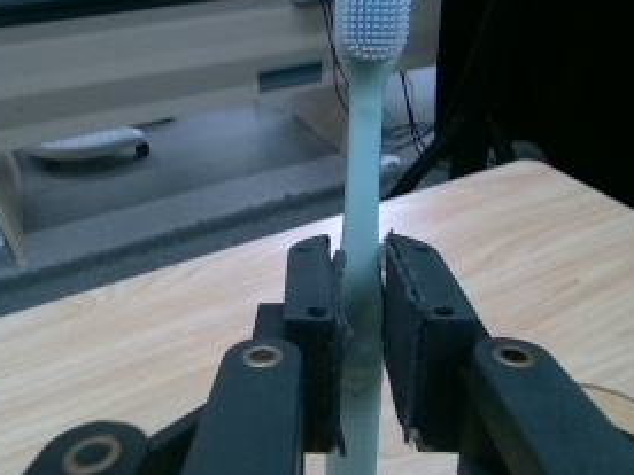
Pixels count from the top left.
Estimate how far the spot at 109,281 lies from the handle at 361,320 in the physical scene.
Options: 0.4 meters | 1.4 meters | 0.2 meters | 0.8 meters
1.4 meters
Estimate the distance from the camera to the handle at 361,320. Answer in meters. No need to be exact.
0.1 meters.
Where along the depth axis is the spot at 529,203, counting from the camera?
Options: 0.5 meters | 0.8 meters
0.5 meters
How much further from the camera does the spot at 134,269 appear to be than the spot at 506,283?
Options: 1.0 meters | 0.5 meters
1.0 meters
